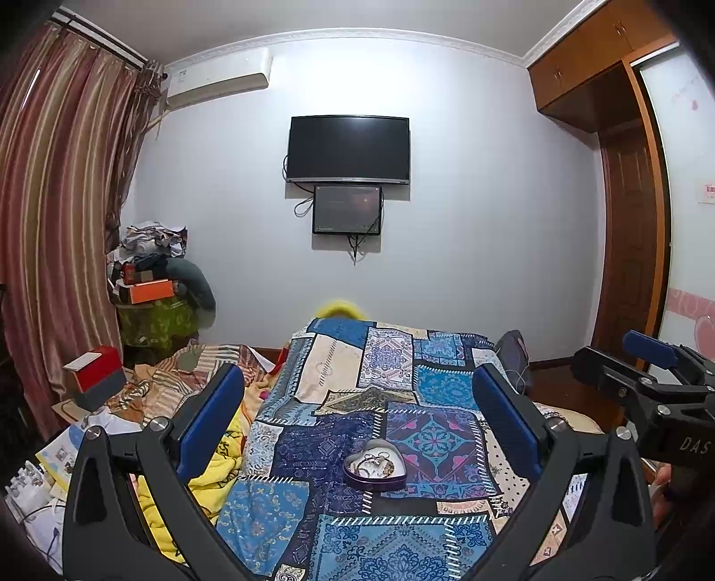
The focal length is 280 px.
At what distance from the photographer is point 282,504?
33.8cm

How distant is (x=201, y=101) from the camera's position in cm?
143.8

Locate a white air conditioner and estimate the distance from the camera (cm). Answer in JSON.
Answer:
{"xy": [219, 81], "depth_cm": 128.0}

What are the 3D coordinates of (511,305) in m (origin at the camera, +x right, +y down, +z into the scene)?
(1.048, 0.117, 1.689)

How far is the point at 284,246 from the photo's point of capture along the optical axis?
1.626 metres

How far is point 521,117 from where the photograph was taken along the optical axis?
145.2 cm

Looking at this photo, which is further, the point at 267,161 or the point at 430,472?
the point at 267,161

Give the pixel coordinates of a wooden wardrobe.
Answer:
(626, 148)

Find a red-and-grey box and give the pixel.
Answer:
[96, 376]

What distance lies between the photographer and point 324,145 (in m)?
1.454

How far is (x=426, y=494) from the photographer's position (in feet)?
1.044

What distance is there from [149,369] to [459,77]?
2413 millimetres

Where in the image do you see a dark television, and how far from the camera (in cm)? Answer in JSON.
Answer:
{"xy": [347, 150], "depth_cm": 146.0}

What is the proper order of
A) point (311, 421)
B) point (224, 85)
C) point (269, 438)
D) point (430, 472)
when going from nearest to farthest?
point (430, 472) < point (269, 438) < point (311, 421) < point (224, 85)

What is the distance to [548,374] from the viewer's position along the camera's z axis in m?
1.699

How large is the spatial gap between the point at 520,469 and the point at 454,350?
3.037 feet

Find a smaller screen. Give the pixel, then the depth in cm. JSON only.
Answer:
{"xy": [347, 210], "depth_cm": 151.7}

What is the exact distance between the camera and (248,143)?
1.508 meters

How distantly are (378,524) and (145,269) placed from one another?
5.320 ft

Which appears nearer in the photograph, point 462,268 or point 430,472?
point 430,472

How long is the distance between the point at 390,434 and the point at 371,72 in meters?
1.962

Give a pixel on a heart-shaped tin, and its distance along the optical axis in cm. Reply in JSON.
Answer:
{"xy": [374, 465], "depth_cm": 36.8}

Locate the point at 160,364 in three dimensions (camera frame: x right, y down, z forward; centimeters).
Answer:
(-88.0, 34.0, 95.0)
